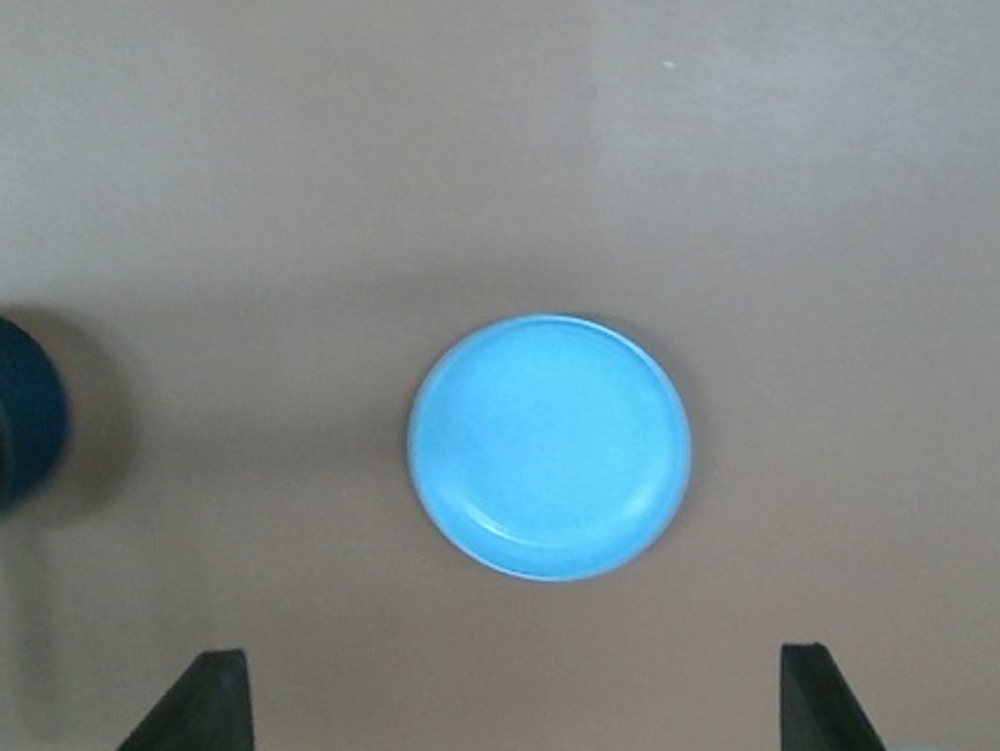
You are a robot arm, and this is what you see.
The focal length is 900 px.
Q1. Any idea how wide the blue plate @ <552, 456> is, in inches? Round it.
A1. Roughly 8 in.

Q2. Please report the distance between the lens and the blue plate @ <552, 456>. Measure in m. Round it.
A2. Roughly 0.66 m.

